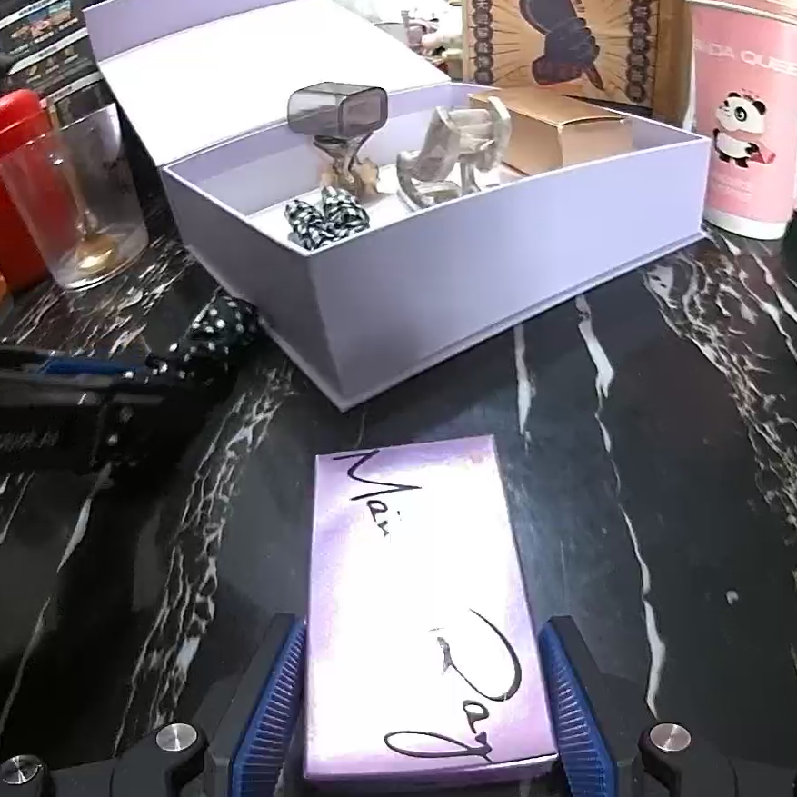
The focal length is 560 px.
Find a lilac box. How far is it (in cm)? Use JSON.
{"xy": [423, 685], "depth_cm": 10.7}
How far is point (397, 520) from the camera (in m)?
0.134
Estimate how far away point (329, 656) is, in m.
0.113
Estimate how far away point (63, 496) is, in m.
0.182
